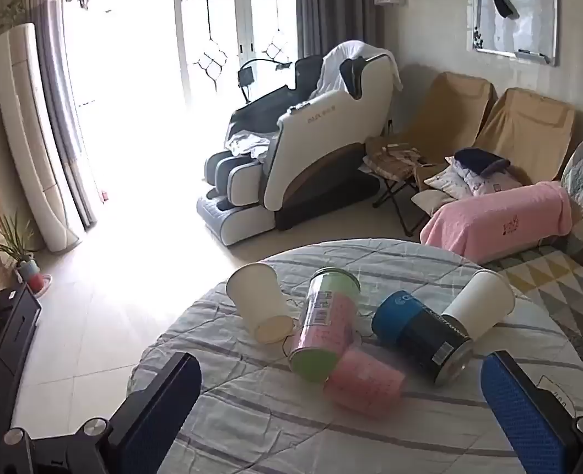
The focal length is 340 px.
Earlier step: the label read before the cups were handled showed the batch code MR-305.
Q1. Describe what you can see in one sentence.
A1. Several coloured and white cup-like objects sit on a pale, veined table in a bright room with a massage chair, folding chairs and curtains behind it.

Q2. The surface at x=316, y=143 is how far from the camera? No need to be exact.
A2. approximately 1.8 m

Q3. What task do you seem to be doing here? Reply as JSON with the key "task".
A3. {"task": "handling or arranging cups on a table"}

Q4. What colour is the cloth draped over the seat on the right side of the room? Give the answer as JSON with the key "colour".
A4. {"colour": "pink"}

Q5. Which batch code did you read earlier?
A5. Batch code MR-305

